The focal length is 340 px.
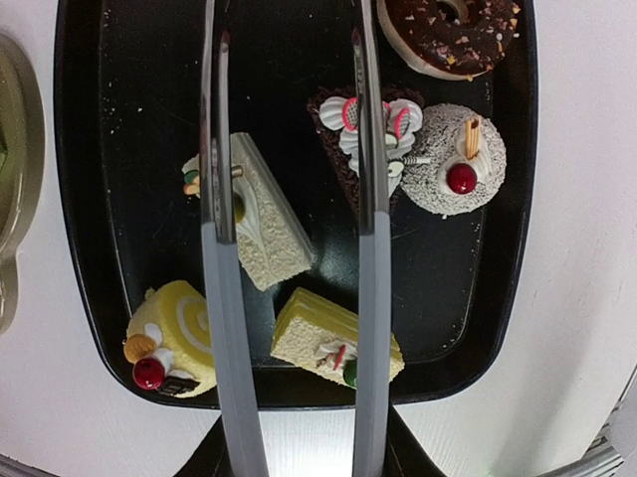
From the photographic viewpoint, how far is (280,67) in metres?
0.15

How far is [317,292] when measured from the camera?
18.6 cm

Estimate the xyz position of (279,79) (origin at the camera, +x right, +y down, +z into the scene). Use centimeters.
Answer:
(-1.6, -7.7, 15.3)

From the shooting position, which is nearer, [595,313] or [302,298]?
[302,298]

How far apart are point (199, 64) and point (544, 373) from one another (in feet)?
1.05

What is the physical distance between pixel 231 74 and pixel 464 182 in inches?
4.68

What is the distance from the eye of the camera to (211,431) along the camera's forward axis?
0.248ft

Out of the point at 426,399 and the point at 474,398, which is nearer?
the point at 426,399

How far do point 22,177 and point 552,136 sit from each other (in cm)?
31.5

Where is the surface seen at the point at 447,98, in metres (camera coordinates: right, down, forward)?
(0.070, -0.072, 0.157)

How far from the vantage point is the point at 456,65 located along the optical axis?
127mm

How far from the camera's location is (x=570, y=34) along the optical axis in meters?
0.14

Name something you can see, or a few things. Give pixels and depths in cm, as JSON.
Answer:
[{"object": "black tray", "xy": [149, 99], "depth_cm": 15.3}]

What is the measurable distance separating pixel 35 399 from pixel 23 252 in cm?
15.3

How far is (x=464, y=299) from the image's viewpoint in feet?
0.63

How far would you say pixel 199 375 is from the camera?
0.481 feet

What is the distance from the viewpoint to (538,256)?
186 mm

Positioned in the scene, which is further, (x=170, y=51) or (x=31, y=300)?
(x=31, y=300)
